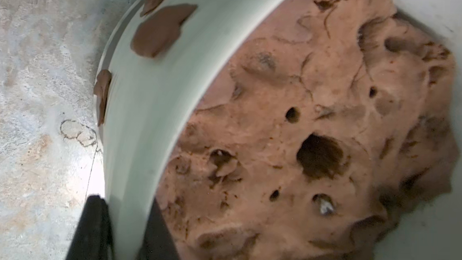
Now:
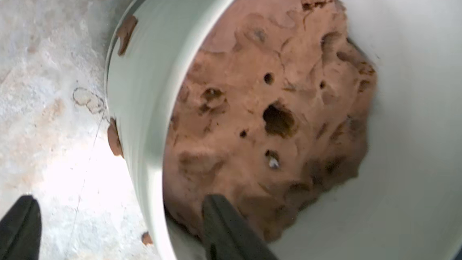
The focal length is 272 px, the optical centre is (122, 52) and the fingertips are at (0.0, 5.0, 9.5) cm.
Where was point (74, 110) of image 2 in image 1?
[63, 145]
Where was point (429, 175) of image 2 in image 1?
out of view
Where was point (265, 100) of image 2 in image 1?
[295, 143]
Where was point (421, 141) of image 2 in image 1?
out of view
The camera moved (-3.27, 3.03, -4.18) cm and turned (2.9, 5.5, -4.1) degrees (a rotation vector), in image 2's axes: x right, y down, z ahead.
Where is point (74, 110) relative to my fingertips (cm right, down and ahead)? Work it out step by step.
Match in image 1: (63, 145)
Lens distortion: small
Corrected for the turn = (63, 145) rotated by (-2.9, -5.5, 4.1) degrees = (26, 158)
Shift in x = 26 - 74 = -48 px
Pixels from centre = 26 - 122 = -96 px
Depth = (focal length × move right - pixels from centre × move ahead) / shift = (272 × (-3.27) - (-96) × (-4.18)) / (-48) = (-889.44 - 401.28) / (-48) = -1290.72 / (-48) = 26.9 cm
Right of the camera ≈ -4.7 cm
Down from the camera ≈ 5.4 cm
From the fingertips = (right, down, depth) - fingertips = (-4.7, 5.4, 26.9) - (0.0, 5.0, 9.5) = (-4.7, 0.4, 17.4) cm
Between the fingers? no
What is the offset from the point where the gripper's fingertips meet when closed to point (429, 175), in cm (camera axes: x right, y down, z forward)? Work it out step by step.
Match in image 1: out of view, so can't triangulate
Depth ≈ 16.9 cm
Right of the camera ≈ 19.1 cm
Down from the camera ≈ 7.1 cm
From the fingertips = (right, down, depth) - fingertips = (19.1, 7.1, 16.9) - (0.0, 5.0, 9.5) = (19.1, 2.1, 7.4) cm
Between the fingers? no
